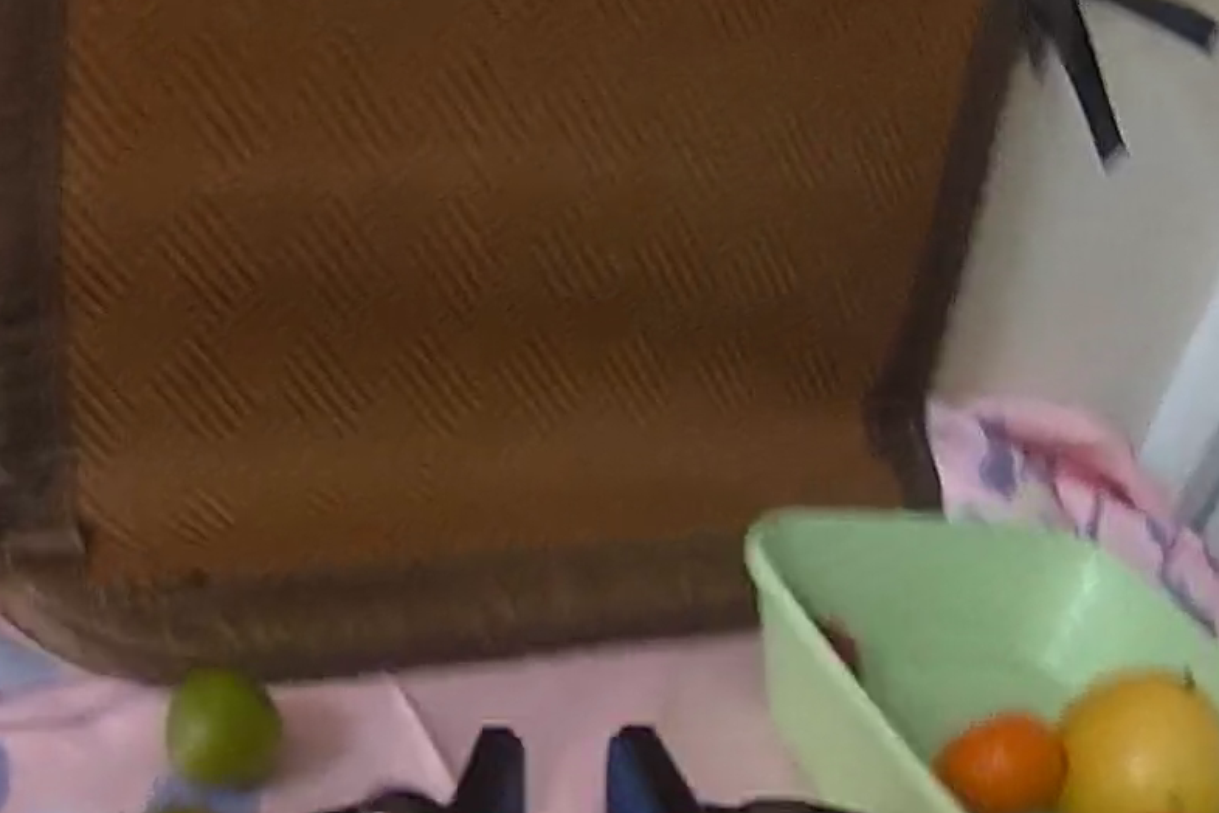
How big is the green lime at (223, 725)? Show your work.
Actual size ≈ 2.9 cm
Endpoints: (217, 788), (230, 670)
Size in the image = sqrt((230 - 217)^2 + (788 - 670)^2) = 119 px
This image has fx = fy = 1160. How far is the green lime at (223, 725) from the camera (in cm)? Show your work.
Distance = focal length * actual size / size in the image = 1160 * 2.9 / 119 = 28.3 cm
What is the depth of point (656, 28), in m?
0.36
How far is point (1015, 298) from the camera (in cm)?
53.7
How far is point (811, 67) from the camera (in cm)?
38.8
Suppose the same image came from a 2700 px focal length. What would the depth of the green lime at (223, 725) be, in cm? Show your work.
Distance = focal length * actual size / size in the image = 2700 * 2.9 / 119 = 65.8 cm
